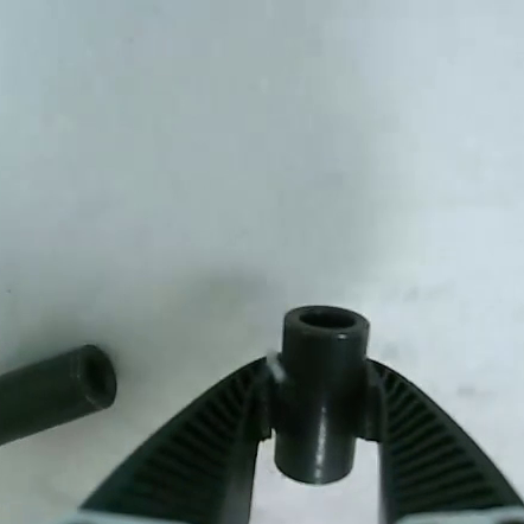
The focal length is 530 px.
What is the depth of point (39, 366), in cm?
12.7
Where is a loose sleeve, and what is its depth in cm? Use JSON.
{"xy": [40, 394], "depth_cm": 12.6}
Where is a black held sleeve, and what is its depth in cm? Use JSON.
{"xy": [324, 408], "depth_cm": 11.2}
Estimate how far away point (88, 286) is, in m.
0.133
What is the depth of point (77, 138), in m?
0.123
